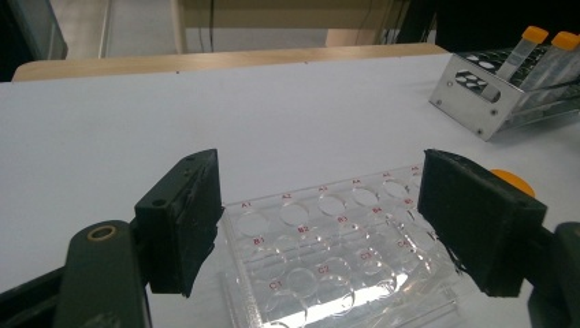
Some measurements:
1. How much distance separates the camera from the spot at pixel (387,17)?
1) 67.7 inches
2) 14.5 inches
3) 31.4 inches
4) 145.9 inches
1
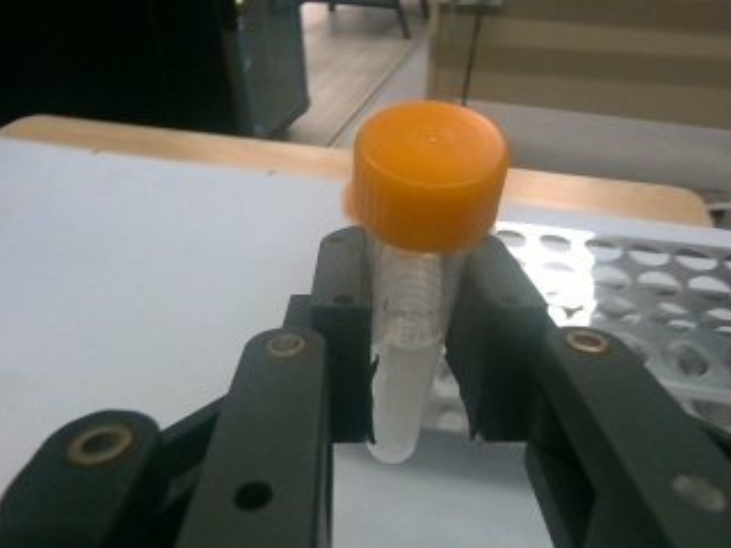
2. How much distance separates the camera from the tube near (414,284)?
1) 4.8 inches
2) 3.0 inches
2
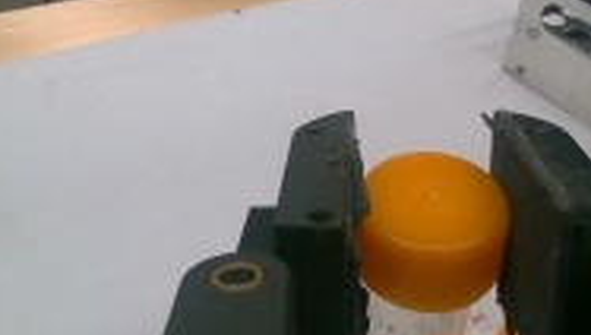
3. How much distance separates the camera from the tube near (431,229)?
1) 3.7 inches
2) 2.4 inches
1
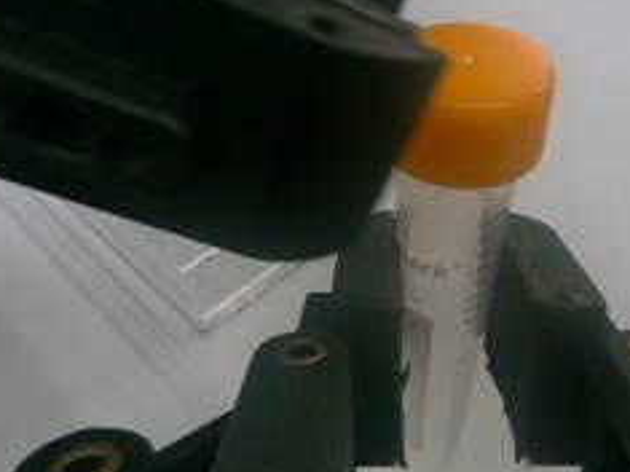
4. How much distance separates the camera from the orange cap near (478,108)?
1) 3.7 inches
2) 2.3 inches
2
